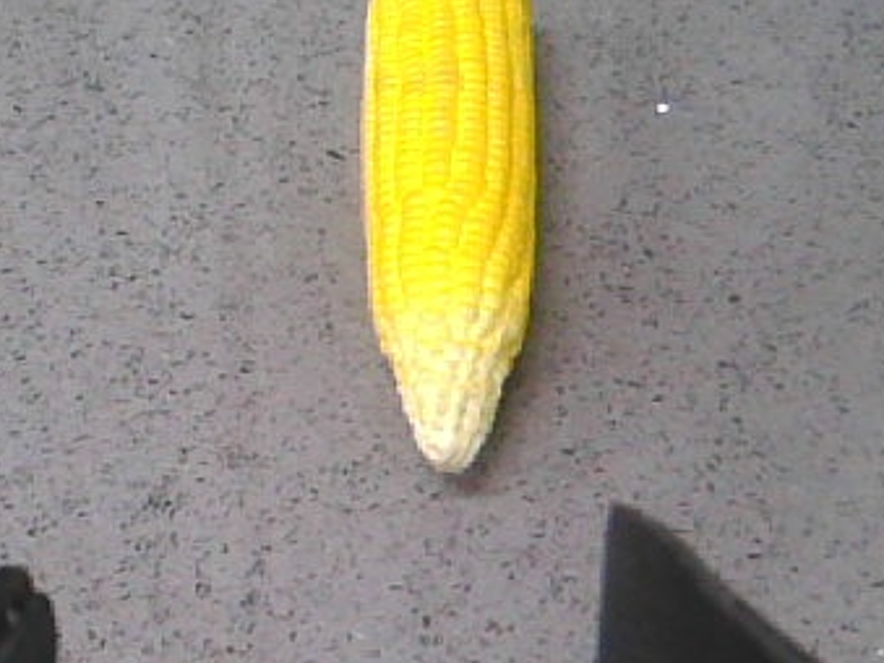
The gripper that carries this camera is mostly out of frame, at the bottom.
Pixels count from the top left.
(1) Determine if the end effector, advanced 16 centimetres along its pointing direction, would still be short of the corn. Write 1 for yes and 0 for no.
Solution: 1
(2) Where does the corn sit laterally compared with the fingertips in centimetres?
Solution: 3.2 centimetres right
